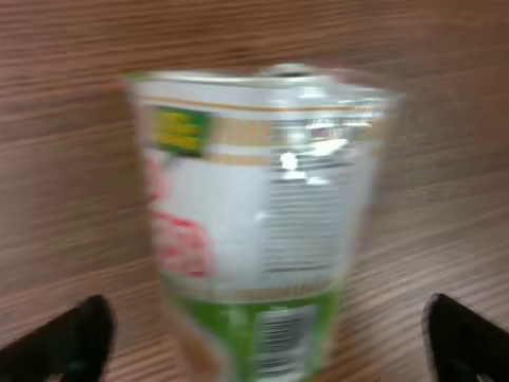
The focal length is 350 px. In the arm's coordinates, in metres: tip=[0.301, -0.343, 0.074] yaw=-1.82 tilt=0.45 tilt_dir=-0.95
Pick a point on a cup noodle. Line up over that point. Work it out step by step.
Cup noodle: pixel (248, 212)
Spot straight below the gripper: (259, 300)
Error right in the image: about -0.005 m
Error up in the image: about 0.029 m
Image right, in the arm's axes = (cos(yaw), sin(yaw)) = (cos(-1.82), sin(-1.82)) = (-0.247, -0.969)
Image up, in the arm's axes = (-sin(yaw), cos(yaw)) = (0.969, -0.247)
Move = error right * image right + error up * image up = -0.005 * (-0.247, -0.969) + 0.029 * (0.969, -0.247) = (0.029, -0.002) m
Target = tip + move = (0.301, -0.343) + (0.029, -0.002) = (0.330, -0.345) m
Length of the move = sqrt(0.029^2 + (-0.002)^2) = 0.029 m
Already lined up (within 0.02 m)? 0.029 >= 0.02, so no
